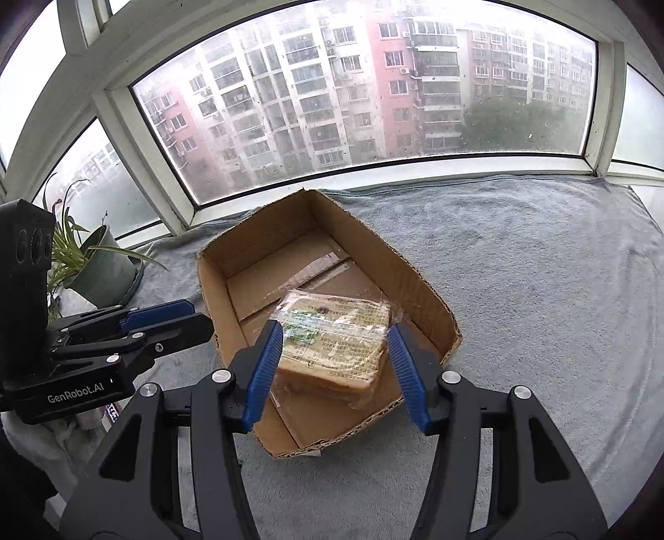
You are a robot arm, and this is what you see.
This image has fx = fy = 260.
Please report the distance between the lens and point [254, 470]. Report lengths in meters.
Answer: 0.17m.
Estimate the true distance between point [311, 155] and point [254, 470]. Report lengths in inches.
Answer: 16in.
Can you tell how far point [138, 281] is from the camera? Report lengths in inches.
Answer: 15in.
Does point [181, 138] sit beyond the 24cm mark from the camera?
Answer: Yes.
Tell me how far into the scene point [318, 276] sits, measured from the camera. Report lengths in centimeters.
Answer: 29cm.
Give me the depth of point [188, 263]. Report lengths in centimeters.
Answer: 37cm.
